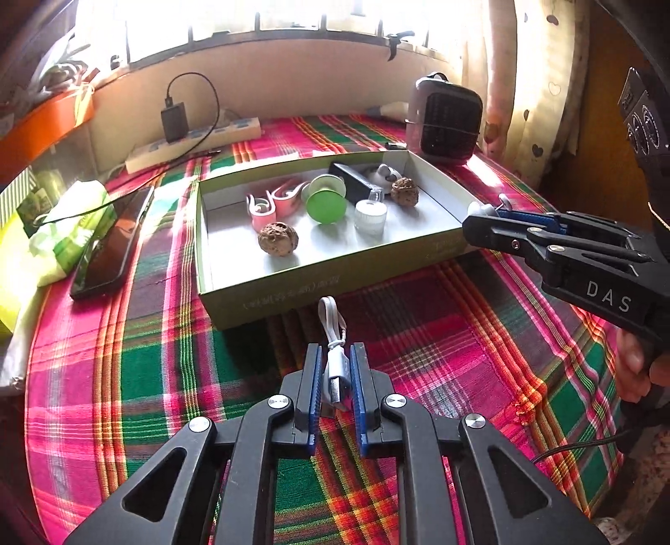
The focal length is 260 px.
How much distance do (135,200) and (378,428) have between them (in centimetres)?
33.7

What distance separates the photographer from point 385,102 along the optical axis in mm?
510

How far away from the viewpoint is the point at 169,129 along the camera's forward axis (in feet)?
1.032

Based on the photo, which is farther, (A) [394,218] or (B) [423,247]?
(A) [394,218]

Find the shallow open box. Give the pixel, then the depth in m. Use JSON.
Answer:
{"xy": [293, 289], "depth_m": 0.146}

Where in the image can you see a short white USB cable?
(338,374)

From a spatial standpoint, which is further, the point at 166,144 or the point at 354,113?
the point at 354,113

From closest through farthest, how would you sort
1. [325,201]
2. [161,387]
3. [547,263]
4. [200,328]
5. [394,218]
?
1. [547,263]
2. [161,387]
3. [200,328]
4. [325,201]
5. [394,218]

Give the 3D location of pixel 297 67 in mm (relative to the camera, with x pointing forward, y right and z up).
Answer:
(395, -79, 455)

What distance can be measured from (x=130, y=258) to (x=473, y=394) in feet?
0.968

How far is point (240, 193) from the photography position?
230 mm

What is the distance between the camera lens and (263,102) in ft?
1.421

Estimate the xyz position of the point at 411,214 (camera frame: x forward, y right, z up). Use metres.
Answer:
(0.240, 0.075, 0.069)

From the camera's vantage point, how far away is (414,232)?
0.726 feet

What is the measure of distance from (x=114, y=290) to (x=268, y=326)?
0.149 m

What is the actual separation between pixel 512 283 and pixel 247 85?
0.565 m

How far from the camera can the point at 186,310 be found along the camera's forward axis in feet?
0.517

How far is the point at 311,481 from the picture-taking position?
0.100 metres

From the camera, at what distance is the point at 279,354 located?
14.5cm
